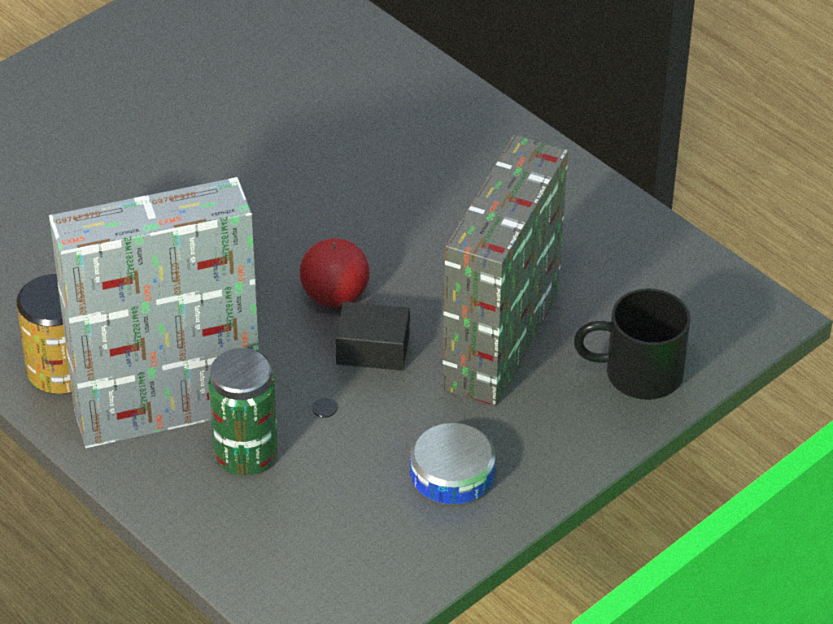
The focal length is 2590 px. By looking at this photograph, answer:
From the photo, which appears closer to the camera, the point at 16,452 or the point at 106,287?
the point at 106,287

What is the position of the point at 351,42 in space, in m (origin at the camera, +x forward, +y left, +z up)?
(3.075, 0.078, 0.320)

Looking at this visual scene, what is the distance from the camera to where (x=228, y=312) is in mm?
2550

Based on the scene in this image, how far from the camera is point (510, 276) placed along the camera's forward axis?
8.423 ft

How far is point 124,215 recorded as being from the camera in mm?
2461

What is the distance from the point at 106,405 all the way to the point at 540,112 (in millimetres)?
1520

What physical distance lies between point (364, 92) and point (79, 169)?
347 millimetres

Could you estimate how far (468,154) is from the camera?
293.9 cm

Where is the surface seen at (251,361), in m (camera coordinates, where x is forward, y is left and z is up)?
(2.537, 0.161, -0.048)

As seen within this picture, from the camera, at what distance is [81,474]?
2602 millimetres

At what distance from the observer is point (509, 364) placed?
8.770 ft

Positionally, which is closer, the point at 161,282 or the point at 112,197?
the point at 161,282

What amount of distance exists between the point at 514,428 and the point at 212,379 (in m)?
0.329

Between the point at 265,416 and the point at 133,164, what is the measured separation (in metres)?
0.493

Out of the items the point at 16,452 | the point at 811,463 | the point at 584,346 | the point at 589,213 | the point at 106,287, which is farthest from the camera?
the point at 16,452

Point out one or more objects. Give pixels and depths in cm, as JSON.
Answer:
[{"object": "box", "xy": [503, 269], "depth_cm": 253.2}]

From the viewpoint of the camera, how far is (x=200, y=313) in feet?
8.328

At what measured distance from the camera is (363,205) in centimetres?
288.0
